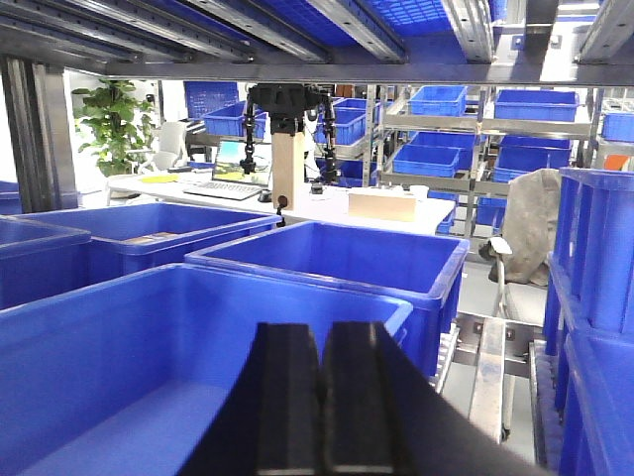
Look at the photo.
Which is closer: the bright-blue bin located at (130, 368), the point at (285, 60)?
the bright-blue bin located at (130, 368)
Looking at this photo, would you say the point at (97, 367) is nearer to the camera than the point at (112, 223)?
yes
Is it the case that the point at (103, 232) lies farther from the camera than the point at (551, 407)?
yes
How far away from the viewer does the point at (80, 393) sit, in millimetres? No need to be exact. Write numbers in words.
four hundred ninety-eight millimetres
